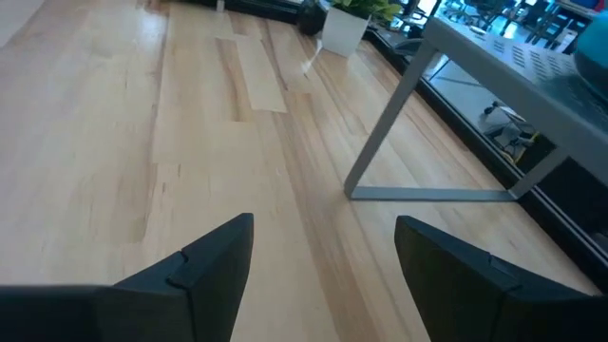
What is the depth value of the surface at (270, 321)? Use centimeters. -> It's about 18.1 centimeters away.
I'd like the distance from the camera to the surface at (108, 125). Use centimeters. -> It's 25.7 centimeters away.
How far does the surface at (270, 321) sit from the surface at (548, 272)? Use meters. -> They're about 0.264 meters apart.
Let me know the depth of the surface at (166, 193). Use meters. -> Depth: 0.225 meters.
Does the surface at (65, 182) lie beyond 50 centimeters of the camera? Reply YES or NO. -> NO
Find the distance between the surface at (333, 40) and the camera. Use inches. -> The depth is 20.5 inches.
